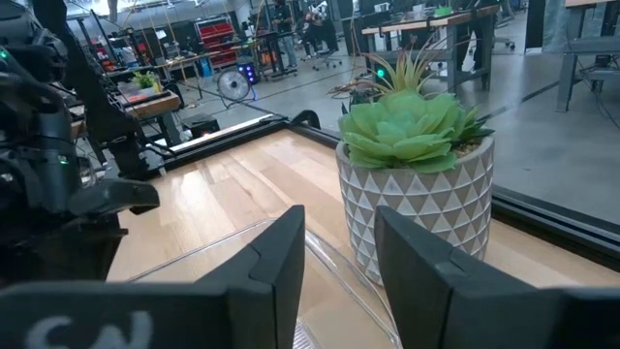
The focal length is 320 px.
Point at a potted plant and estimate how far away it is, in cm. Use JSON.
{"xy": [414, 149], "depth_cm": 21.1}
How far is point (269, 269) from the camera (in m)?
0.065
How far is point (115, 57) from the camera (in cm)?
325.3
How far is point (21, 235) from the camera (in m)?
0.235
